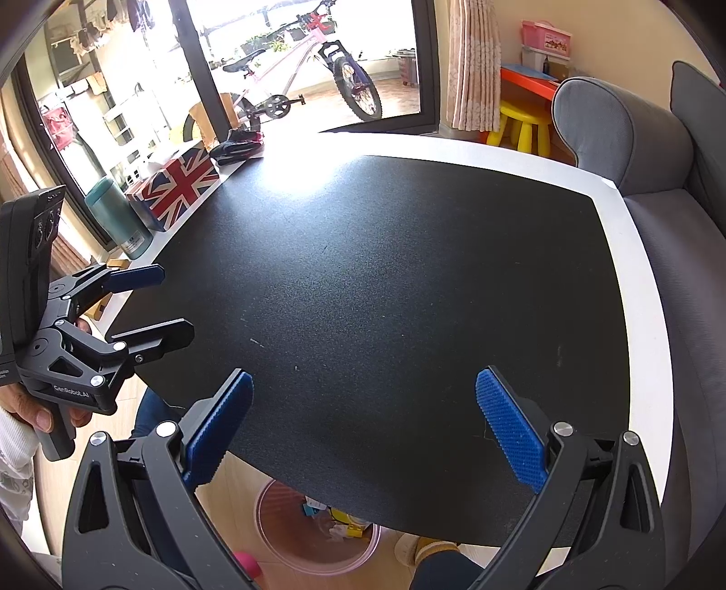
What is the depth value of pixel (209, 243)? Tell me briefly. The camera sees pixel (209, 243) at a depth of 35.5 cm.
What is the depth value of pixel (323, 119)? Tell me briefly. The camera sees pixel (323, 119) at a depth of 141.8 cm.
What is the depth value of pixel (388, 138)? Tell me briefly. The camera sees pixel (388, 138) at a depth of 45.7 cm.
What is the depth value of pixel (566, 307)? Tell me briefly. The camera sees pixel (566, 307) at a depth of 21.9 cm.
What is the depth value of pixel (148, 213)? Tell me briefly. The camera sees pixel (148, 213) at a depth of 36.9 cm.
